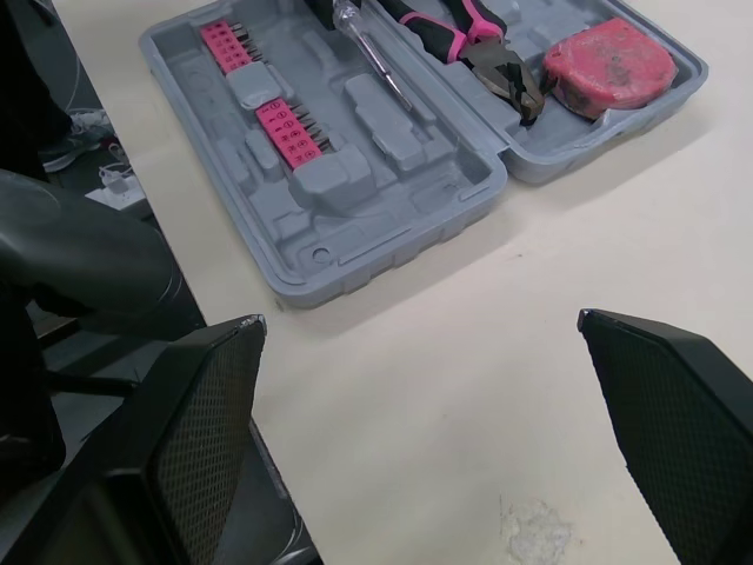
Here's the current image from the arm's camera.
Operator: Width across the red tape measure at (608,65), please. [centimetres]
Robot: 5.9 cm
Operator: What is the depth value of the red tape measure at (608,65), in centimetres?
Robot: 23.5 cm
